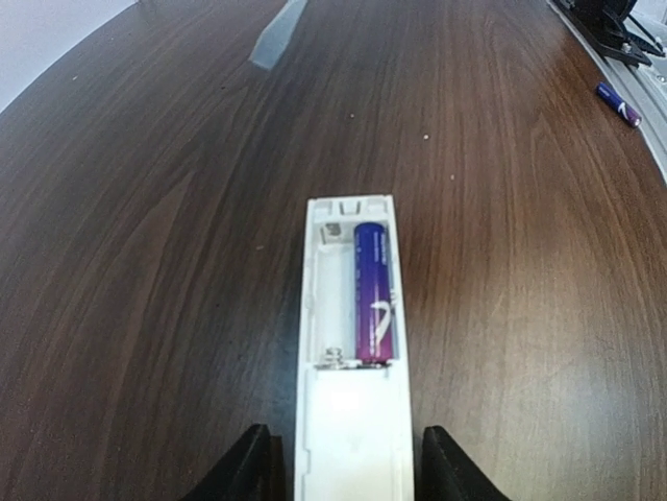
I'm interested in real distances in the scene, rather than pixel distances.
Measure the spot at pixel x=482, y=71 to the spot at pixel x=359, y=447, straight line.
23.6 cm.
Please give distance of the spot at pixel x=386, y=86 from the spot at pixel x=467, y=34.
12.3 cm.
Between the spot at pixel x=482, y=71 and the spot at pixel x=359, y=447, which is at greater depth?
The spot at pixel x=482, y=71.
Depth reading at the spot at pixel x=67, y=114?
23.6 cm.
between the spot at pixel x=467, y=34 and the spot at pixel x=122, y=281 which is further from camera
The spot at pixel x=467, y=34.
Which is nearer to us in this shot, the spot at pixel x=386, y=86 or the spot at pixel x=346, y=23?
The spot at pixel x=386, y=86.
